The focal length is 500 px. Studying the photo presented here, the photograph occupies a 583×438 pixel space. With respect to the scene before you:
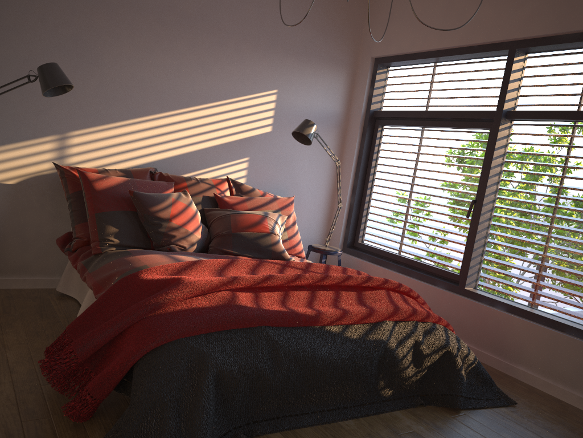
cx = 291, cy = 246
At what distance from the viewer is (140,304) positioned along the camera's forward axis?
226 cm

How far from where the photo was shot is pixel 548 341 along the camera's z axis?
3360 millimetres

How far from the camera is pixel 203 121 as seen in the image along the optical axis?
14.1ft

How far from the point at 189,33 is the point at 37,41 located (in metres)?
1.14

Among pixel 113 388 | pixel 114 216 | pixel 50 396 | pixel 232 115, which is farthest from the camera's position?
pixel 232 115

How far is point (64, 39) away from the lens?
3.61 m

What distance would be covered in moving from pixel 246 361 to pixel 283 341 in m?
0.22

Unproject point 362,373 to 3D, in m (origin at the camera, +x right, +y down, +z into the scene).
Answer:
(0.37, 0.65, 2.61)

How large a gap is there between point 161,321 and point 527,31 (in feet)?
10.5

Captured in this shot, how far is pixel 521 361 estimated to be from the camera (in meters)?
3.51

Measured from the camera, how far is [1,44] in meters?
3.41

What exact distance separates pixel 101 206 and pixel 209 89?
152 cm

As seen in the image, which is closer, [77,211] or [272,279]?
[272,279]

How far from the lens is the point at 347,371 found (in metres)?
2.53

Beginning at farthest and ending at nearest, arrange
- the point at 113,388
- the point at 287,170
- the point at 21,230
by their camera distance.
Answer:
1. the point at 287,170
2. the point at 21,230
3. the point at 113,388

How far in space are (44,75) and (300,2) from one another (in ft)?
8.15

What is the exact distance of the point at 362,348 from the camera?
2.61m

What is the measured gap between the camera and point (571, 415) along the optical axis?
120 inches

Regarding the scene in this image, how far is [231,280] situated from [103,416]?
2.72 feet

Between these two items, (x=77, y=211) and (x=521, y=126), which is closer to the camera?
(x=77, y=211)

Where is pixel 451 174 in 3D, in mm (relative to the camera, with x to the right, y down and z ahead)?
(1353, -614, 4272)

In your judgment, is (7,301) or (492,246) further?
(492,246)

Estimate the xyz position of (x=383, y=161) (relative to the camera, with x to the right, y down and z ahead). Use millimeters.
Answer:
(902, -834, 4948)
